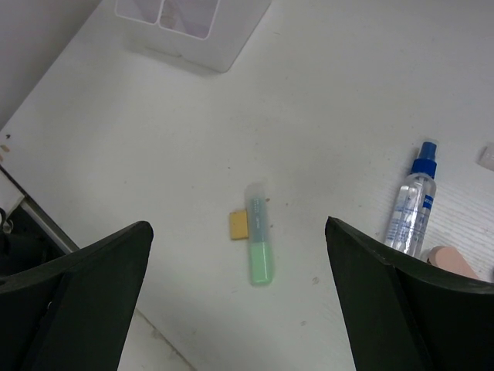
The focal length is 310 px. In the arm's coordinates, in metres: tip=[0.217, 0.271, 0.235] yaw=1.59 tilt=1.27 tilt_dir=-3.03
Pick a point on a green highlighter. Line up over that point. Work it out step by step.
Green highlighter: pixel (259, 246)
Going straight down, the gripper lands at: (302, 271)
Gap right in the picture: about -0.043 m
Gap up in the picture: about 0.028 m
Picture right, in the arm's axes = (cos(yaw), sin(yaw)) = (cos(1.59), sin(1.59)) = (-0.019, 1.000)
Picture up, in the arm's axes = (-sin(yaw), cos(yaw)) = (-1.000, -0.019)
Move = gap right * picture right + gap up * picture up = -0.043 * (-0.019, 1.000) + 0.028 * (-1.000, -0.019) = (-0.027, -0.044) m
Goal = tip + move = (0.217, 0.271) + (-0.027, -0.044) = (0.190, 0.227) m
Distance to move = sqrt((-0.027)^2 + (-0.044)^2) = 0.052 m
Lined up before moving (within 0.02 m)? 0.052 >= 0.02, so no
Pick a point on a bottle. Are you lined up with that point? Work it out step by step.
Bottle: pixel (414, 202)
Going straight down, the gripper lands at: (302, 271)
Gap right in the picture: about 0.119 m
Gap up in the picture: about 0.057 m
Picture right, in the arm's axes = (cos(yaw), sin(yaw)) = (cos(1.59), sin(1.59)) = (-0.019, 1.000)
Picture up, in the arm's axes = (-sin(yaw), cos(yaw)) = (-1.000, -0.019)
Move = gap right * picture right + gap up * picture up = 0.119 * (-0.019, 1.000) + 0.057 * (-1.000, -0.019) = (-0.059, 0.118) m
Goal = tip + move = (0.217, 0.271) + (-0.059, 0.118) = (0.158, 0.389) m
Distance to move = sqrt((-0.059)^2 + 0.118^2) = 0.132 m
Lined up (within 0.02 m)? 0.132 >= 0.02, so no
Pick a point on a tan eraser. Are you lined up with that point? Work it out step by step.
Tan eraser: pixel (239, 227)
Going straight down, the gripper lands at: (302, 271)
Gap right in the picture: about -0.068 m
Gap up in the picture: about 0.052 m
Picture right, in the arm's axes = (cos(yaw), sin(yaw)) = (cos(1.59), sin(1.59)) = (-0.019, 1.000)
Picture up, in the arm's axes = (-sin(yaw), cos(yaw)) = (-1.000, -0.019)
Move = gap right * picture right + gap up * picture up = -0.068 * (-0.019, 1.000) + 0.052 * (-1.000, -0.019) = (-0.051, -0.069) m
Goal = tip + move = (0.217, 0.271) + (-0.051, -0.069) = (0.166, 0.202) m
Distance to move = sqrt((-0.051)^2 + (-0.069)^2) = 0.086 m
Lined up (within 0.02 m)? 0.086 >= 0.02, so no
